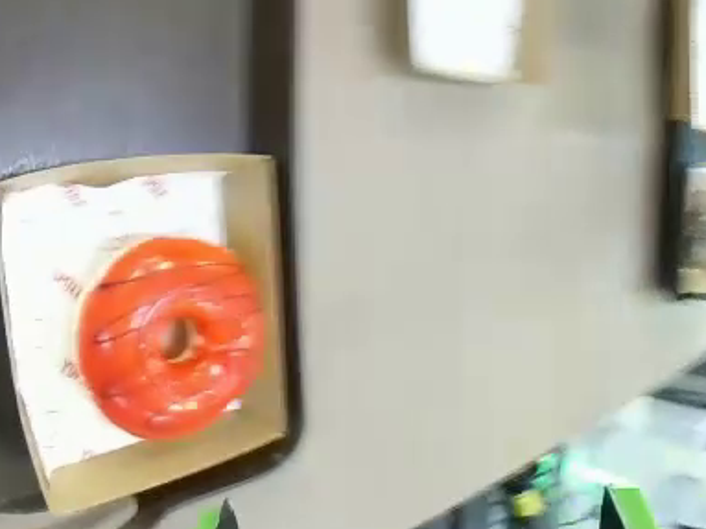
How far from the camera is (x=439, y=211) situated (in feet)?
1.494

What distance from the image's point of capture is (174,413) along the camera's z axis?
299mm

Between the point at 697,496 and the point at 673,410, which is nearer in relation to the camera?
the point at 697,496

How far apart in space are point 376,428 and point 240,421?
140 millimetres

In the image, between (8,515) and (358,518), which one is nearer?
(8,515)

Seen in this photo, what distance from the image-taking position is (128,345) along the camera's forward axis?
11.01 inches

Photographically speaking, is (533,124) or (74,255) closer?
(74,255)

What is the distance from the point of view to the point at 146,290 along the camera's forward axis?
28.4 centimetres

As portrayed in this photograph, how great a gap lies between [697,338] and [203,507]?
2.324 feet

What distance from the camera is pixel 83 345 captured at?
27.2cm

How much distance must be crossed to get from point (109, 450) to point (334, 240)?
7.10 inches

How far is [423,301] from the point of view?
1.490 ft

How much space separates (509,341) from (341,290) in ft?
0.600

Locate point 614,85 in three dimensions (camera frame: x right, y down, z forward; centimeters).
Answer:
(24.6, -17.5, 59.0)

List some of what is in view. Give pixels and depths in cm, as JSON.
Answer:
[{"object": "red donut", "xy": [172, 338], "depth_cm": 29.7}]

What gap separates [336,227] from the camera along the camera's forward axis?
15.75 inches

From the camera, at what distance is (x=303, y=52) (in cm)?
37.0

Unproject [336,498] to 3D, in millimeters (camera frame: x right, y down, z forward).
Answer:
(-13, 153, 420)
